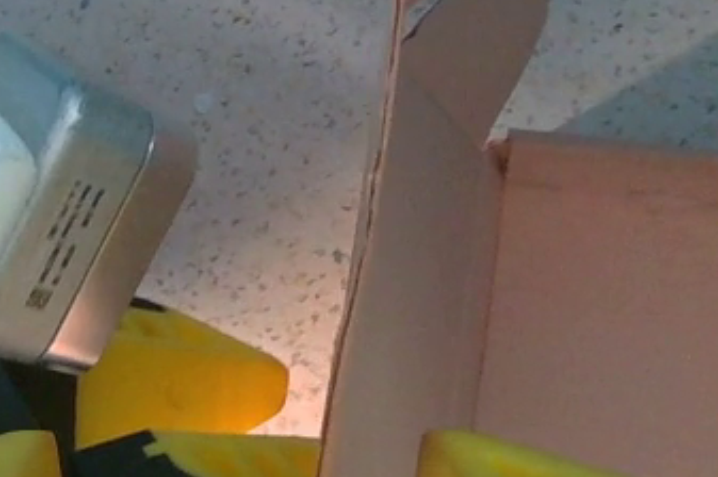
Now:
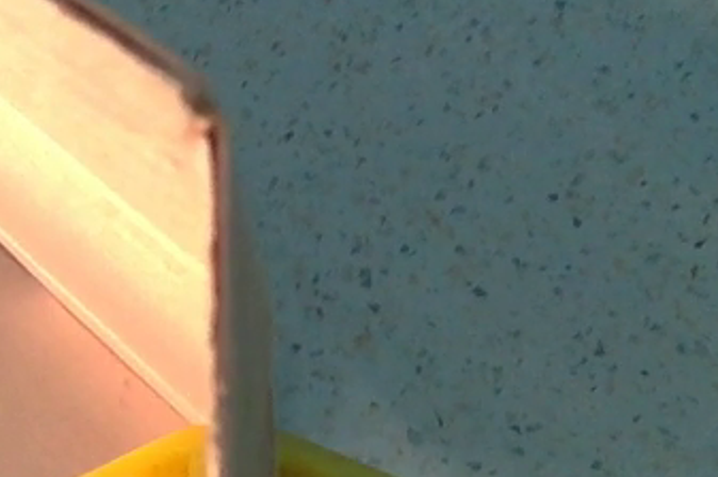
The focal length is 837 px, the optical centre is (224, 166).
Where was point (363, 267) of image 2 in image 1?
out of view
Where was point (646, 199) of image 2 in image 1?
out of view
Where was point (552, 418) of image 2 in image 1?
out of view
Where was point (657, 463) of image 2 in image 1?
out of view
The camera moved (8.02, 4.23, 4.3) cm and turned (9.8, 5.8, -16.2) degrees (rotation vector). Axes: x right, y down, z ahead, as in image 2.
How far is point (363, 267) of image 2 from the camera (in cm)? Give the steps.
Same point in image 1: out of view, so can't triangulate
Depth by eye ≈ 21.5 cm
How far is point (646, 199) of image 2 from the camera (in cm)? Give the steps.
Same point in image 1: out of view, so can't triangulate
Depth by eye ≈ 21.2 cm
